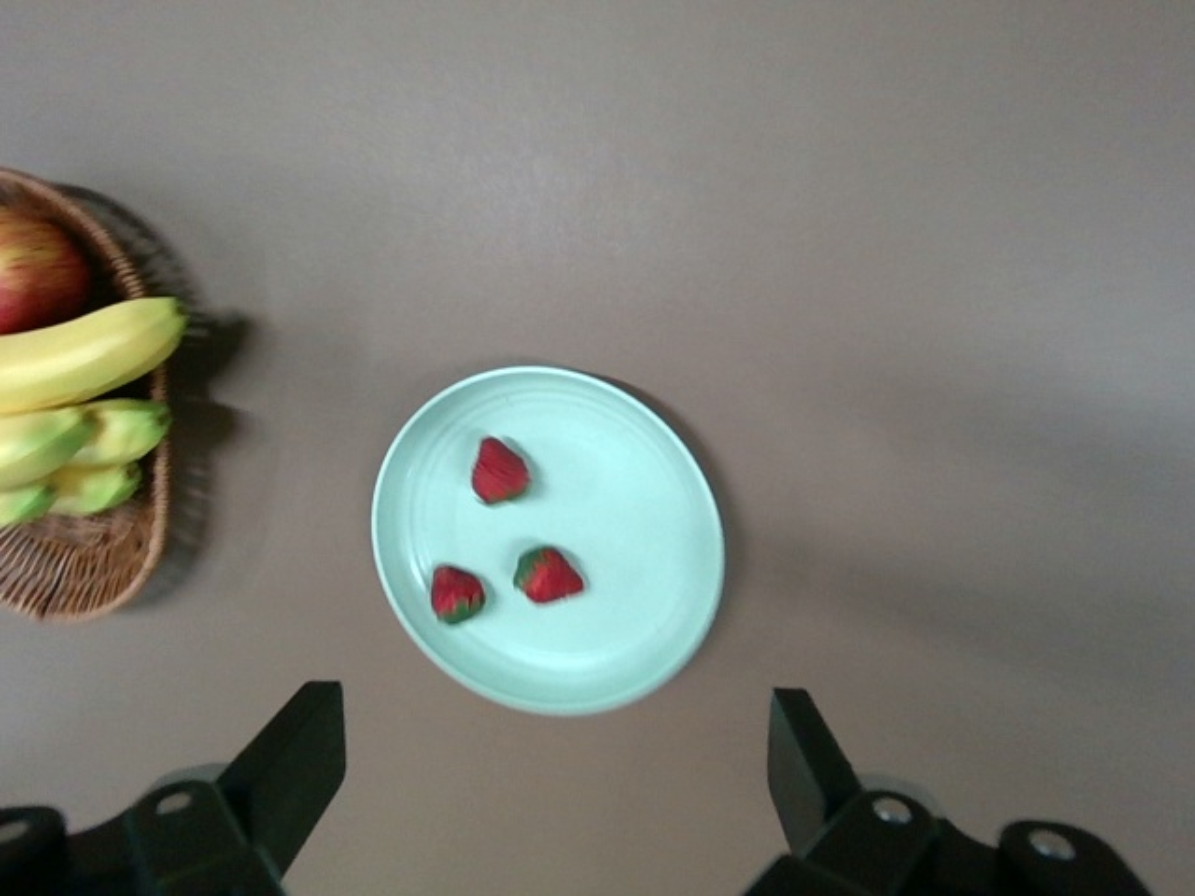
Does the strawberry located at (546, 577) stretch wider than 20 millimetres?

Yes

What's the minimum gripper opening that fits around the pale mint-green plate located at (620, 499)? No need to be exact. Reply in plain English.

I'd estimate 198 millimetres.

Work out how far the pale mint-green plate located at (620, 499) is from the camera's viewpoint. No need to be exact. Reply in plain English.

That's 400 millimetres.

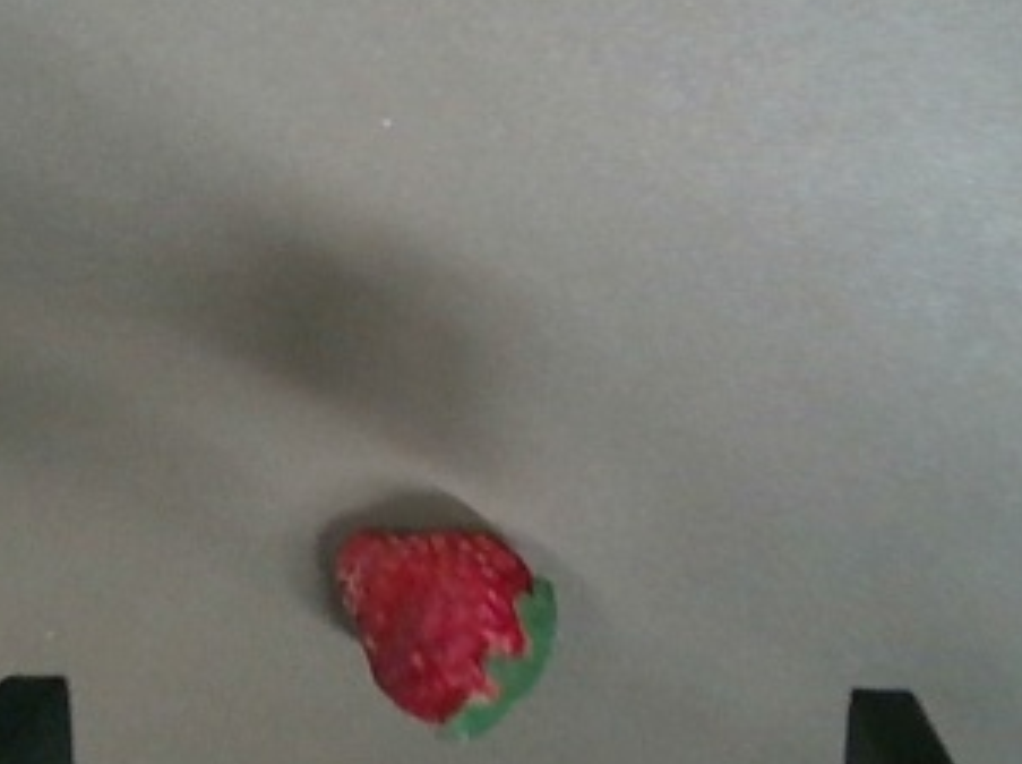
Work out how far the strawberry located at (453, 616) is from the camera's viewpoint. No need to be exact. Reply in plain English.

That's 206 millimetres.

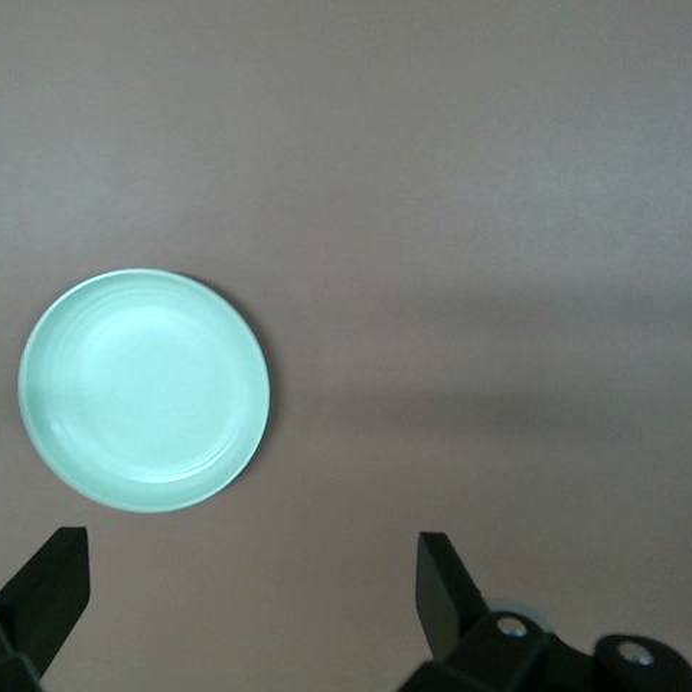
Work out how far the mint-green plate located at (144, 392) is from the camera's viewpoint. No need to be exact. Reply in plain English.

That's 464 millimetres.

